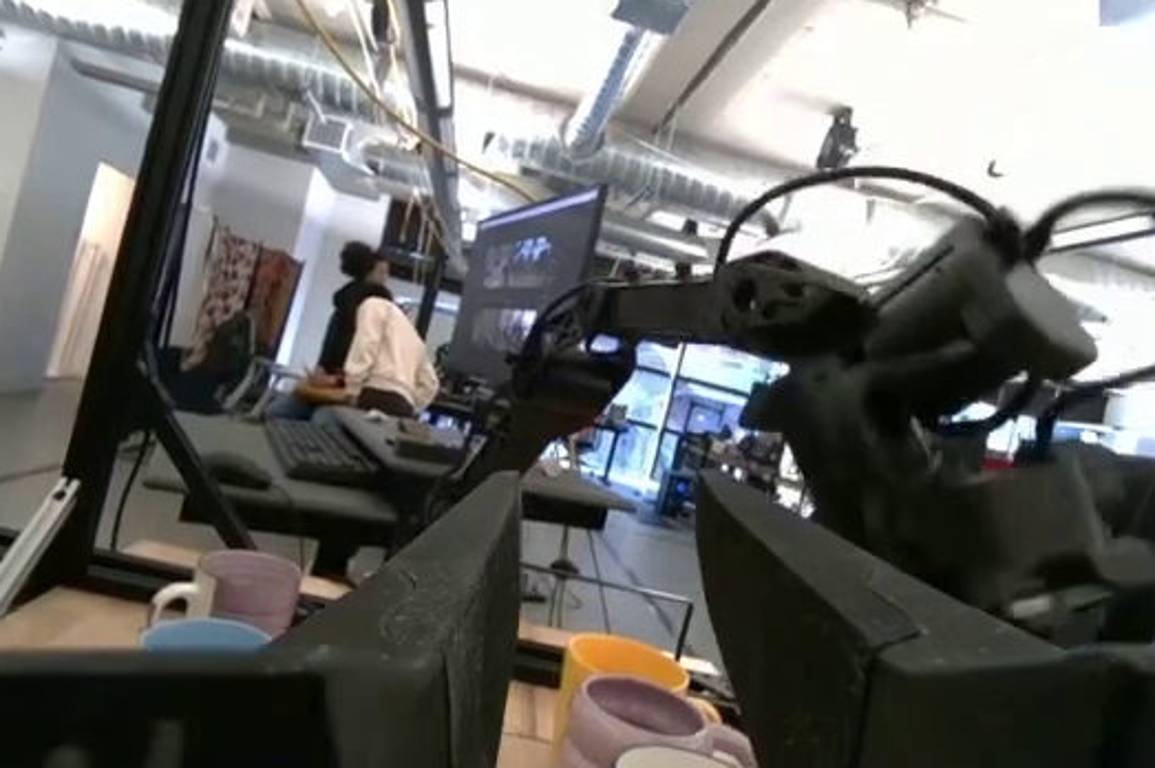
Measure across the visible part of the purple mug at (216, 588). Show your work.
True size ~ 10.3 cm
Opposite edges: (168, 585), (298, 595)
Apparent size = sqrt((298 - 168)**2 + (595 - 585)**2) = 130 px
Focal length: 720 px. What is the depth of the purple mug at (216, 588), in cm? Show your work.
Distance = focal length * true size / apparent size = 720 * 10.3 / 130 = 57.0 cm
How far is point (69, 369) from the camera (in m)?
5.042
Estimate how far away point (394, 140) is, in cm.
517.7
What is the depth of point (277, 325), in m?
5.156
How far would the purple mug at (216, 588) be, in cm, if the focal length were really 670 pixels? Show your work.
Distance = focal length * true size / apparent size = 670 * 10.3 / 130 = 53.1 cm
